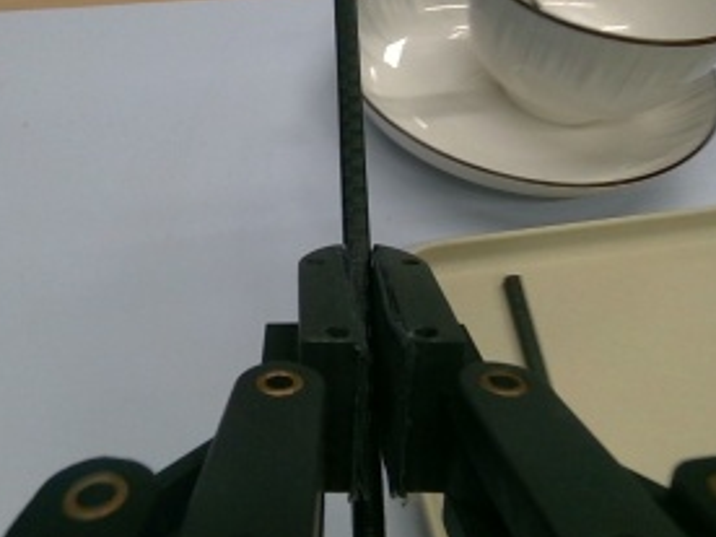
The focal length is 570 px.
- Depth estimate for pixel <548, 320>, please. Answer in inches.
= 8.9
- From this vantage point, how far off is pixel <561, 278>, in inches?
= 9.3
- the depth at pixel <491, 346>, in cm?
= 21.6
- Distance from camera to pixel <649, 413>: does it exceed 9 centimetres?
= Yes
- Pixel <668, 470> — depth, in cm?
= 19.7
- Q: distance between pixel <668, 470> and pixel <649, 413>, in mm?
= 19
